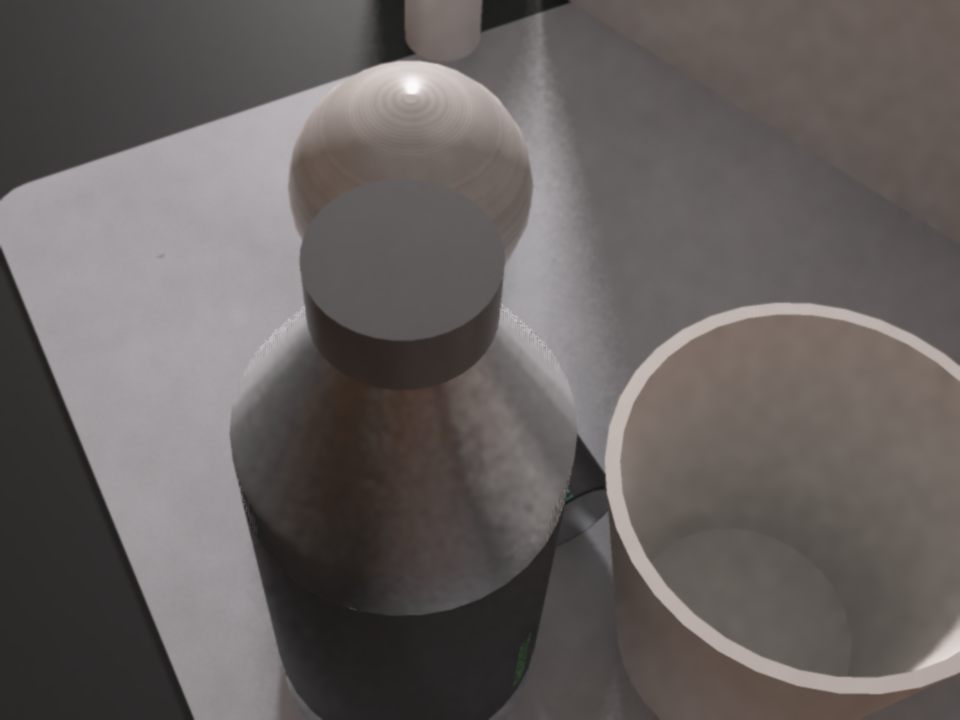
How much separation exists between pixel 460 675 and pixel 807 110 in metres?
0.230

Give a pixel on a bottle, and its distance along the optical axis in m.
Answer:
(404, 464), 0.199 m

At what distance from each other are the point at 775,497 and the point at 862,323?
0.062 metres

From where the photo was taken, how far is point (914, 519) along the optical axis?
288 millimetres

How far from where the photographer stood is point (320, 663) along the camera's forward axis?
0.253 metres

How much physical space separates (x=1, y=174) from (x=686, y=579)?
0.239 meters

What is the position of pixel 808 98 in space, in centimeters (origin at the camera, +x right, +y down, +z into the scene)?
(10.2, -8.1, 39.7)

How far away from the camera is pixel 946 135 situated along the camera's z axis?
1.211 ft

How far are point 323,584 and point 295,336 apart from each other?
0.142ft

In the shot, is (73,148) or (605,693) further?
(73,148)

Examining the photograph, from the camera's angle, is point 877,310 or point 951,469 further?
point 877,310

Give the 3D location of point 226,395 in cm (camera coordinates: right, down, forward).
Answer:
(-6.9, 1.0, 35.0)

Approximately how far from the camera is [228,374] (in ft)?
1.162

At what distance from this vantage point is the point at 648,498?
29.8cm

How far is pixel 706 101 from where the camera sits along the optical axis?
0.421 metres

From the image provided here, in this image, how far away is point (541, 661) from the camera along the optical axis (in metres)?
0.312

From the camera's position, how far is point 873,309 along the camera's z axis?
376mm
